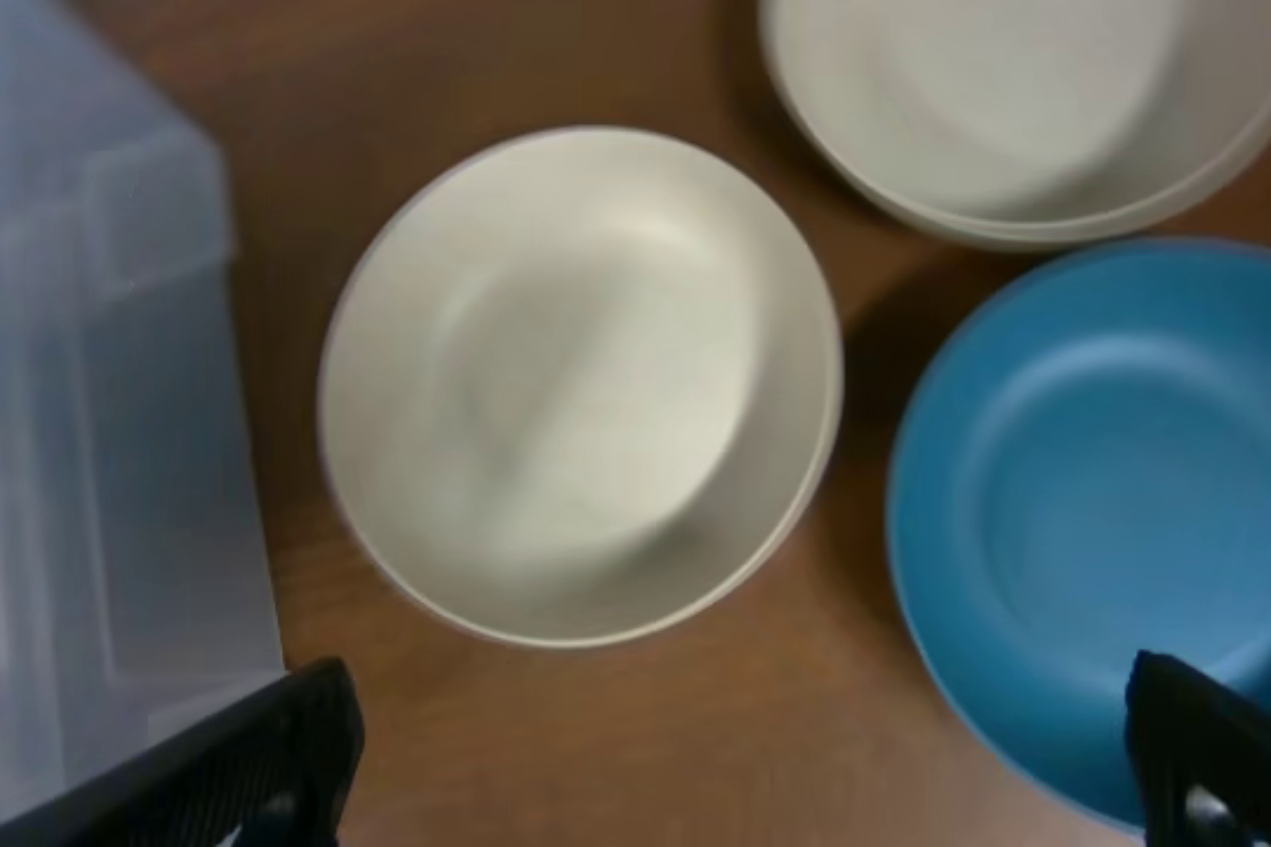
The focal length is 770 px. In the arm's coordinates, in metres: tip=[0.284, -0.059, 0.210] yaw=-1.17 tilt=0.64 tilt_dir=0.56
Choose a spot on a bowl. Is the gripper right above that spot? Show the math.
Bowl: at (582, 375)
Spot straight below the gripper: (794, 617)
Offset right in the picture ≈ -0.092 m
Offset up in the picture ≈ 0.103 m
Picture right, in the arm's axes = (cos(yaw), sin(yaw)) = (cos(-1.17), sin(-1.17)) = (0.390, -0.921)
Picture up, in the arm's axes = (-sin(yaw), cos(yaw)) = (0.921, 0.390)
Move = offset right × picture right + offset up × picture up = -0.092 × (0.390, -0.921) + 0.103 × (0.921, 0.390) = (0.059, 0.125) m
New position = tip + move = (0.284, -0.059) + (0.059, 0.125) = (0.343, 0.066) m
Distance to move = √(0.059² + 0.125²) = 0.138 m
Lined up (within 0.02 m)? 0.138 ≥ 0.02, so no
